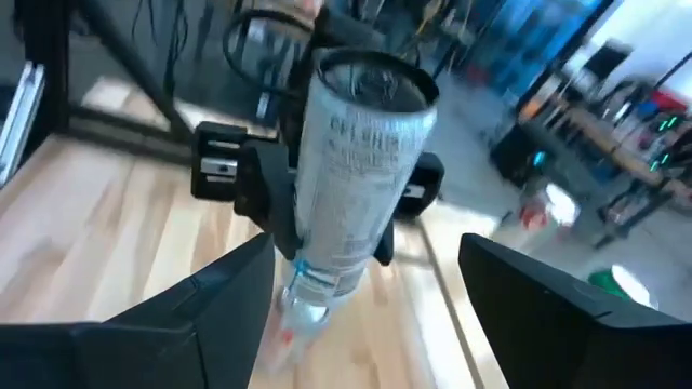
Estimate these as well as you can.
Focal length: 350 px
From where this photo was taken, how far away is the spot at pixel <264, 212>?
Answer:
22.1 centimeters
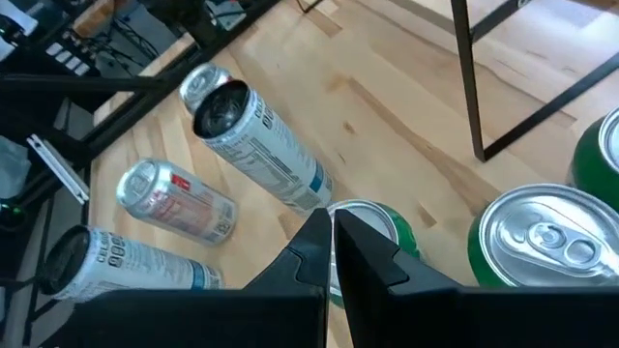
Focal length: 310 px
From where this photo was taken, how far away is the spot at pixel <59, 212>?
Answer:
61.9 centimeters
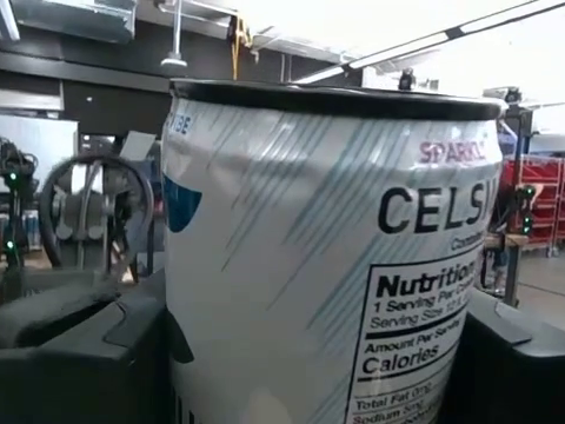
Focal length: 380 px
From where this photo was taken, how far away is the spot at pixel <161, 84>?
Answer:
435.1 centimeters
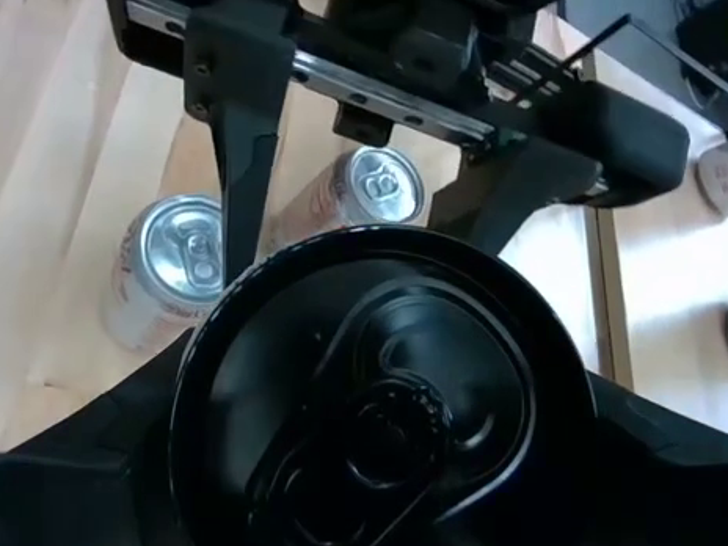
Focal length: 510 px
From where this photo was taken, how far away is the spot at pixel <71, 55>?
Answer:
34.7 centimeters
